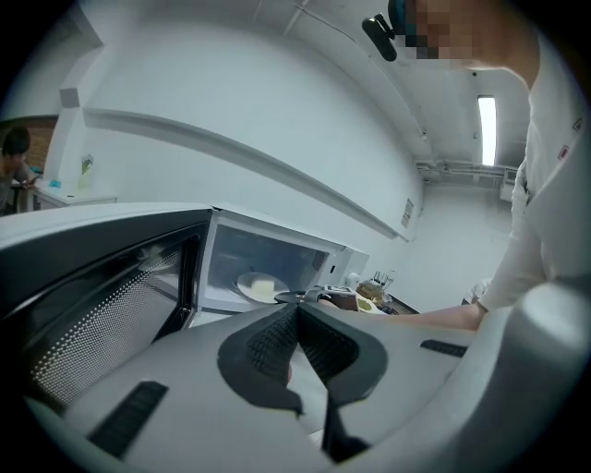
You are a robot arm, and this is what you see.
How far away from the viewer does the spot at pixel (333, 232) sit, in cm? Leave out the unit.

179.4

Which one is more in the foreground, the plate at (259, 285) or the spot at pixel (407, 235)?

plate at (259, 285)

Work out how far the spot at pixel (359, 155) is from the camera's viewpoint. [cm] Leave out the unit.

149.9

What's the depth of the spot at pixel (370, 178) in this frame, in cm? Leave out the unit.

167.1

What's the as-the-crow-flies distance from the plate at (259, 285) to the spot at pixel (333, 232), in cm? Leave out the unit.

156.6

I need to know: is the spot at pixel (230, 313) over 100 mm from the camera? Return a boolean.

true

